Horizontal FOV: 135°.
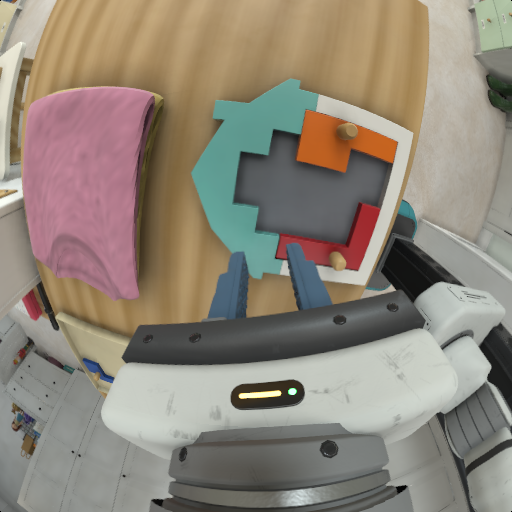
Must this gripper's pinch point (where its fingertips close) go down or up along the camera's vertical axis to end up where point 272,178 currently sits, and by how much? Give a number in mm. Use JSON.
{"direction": "up", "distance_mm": 67}

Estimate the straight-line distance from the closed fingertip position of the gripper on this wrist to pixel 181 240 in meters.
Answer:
0.098

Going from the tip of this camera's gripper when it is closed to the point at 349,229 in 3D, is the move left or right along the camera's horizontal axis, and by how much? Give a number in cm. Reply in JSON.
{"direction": "right", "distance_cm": 8.1}

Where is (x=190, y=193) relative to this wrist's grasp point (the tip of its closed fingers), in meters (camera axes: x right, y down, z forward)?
(-0.069, -0.060, 0.026)

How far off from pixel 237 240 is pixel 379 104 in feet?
0.622

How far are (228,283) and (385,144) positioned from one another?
170 millimetres

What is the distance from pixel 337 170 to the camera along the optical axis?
0.160 metres

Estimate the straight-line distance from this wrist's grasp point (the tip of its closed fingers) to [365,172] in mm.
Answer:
118

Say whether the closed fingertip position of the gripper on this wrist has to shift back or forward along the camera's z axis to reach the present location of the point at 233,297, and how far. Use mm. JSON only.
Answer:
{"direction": "back", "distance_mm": 52}

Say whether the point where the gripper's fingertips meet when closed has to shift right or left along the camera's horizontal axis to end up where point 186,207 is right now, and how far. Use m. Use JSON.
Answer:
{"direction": "left", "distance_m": 0.074}

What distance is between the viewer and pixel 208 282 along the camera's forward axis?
0.234m

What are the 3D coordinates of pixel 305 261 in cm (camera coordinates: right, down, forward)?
(3.0, 0.3, 12.9)

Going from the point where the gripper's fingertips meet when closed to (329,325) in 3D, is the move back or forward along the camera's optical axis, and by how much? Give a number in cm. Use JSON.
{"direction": "back", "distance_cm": 9.8}

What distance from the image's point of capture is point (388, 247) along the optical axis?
2.506 ft

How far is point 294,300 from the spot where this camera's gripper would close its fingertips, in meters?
0.102

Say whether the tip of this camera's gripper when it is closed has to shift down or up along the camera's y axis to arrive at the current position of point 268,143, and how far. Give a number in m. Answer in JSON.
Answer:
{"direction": "up", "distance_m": 0.089}

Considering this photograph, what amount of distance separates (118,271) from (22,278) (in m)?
0.238

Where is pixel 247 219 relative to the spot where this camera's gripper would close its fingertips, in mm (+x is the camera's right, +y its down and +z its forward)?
(-15, -33, 17)

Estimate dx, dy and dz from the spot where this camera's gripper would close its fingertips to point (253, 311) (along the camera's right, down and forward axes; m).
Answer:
(-0.011, 0.064, 0.089)

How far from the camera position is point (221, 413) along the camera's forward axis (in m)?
0.044
